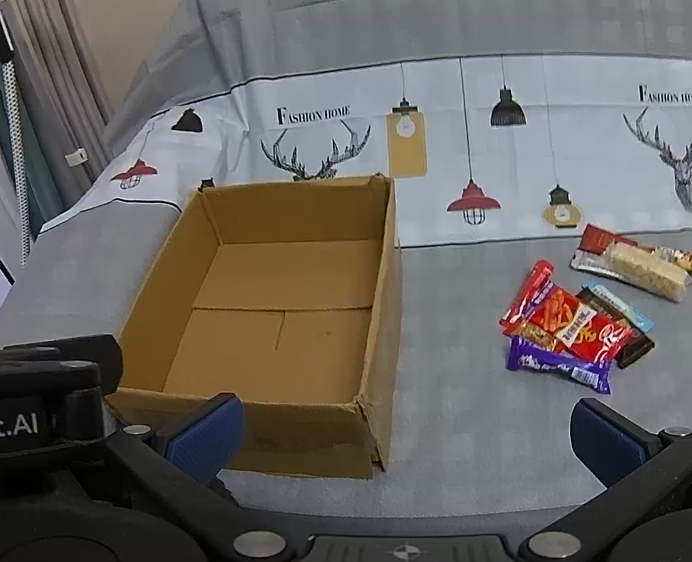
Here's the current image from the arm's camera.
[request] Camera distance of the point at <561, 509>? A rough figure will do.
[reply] 43 cm
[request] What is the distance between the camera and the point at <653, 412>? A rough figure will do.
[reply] 47 cm
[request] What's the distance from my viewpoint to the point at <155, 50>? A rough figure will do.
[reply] 85 cm
